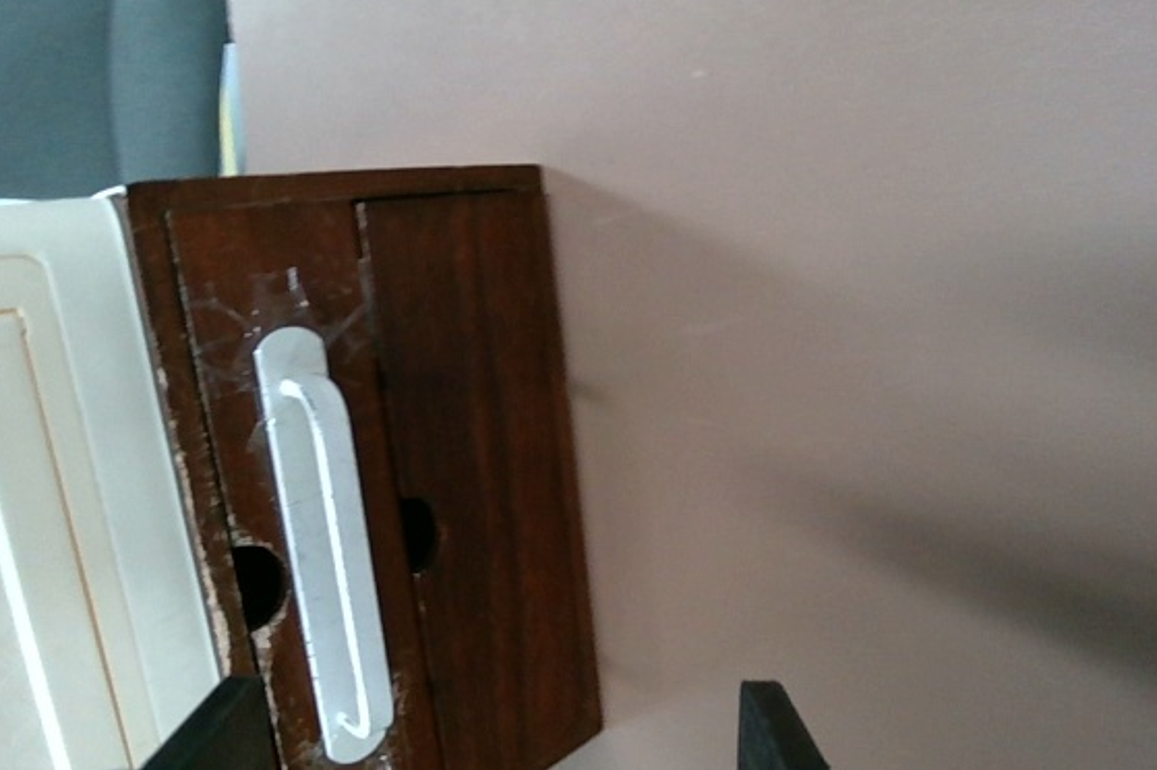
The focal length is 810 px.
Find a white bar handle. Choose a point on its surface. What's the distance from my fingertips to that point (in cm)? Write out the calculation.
Where the fingertips would meet: at (497, 652), depth ≈ 16.3 cm
White bar handle: at (323, 549), depth ≈ 35.4 cm
Ahead = object depth - fingertip depth = 35.4 - 16.3 = 19.1 cm
Right of the fingertips ≈ -9.1 cm
Down from the fingertips ≈ 1.6 cm
Distance = sqrt(ahead^2 + right^2 + down^2) = sqrt(19.1^2 + (-9.1)^2 + 1.6^2) = 21.2 cm
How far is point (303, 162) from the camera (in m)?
0.642
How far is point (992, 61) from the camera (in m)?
0.254
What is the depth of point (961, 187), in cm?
27.1
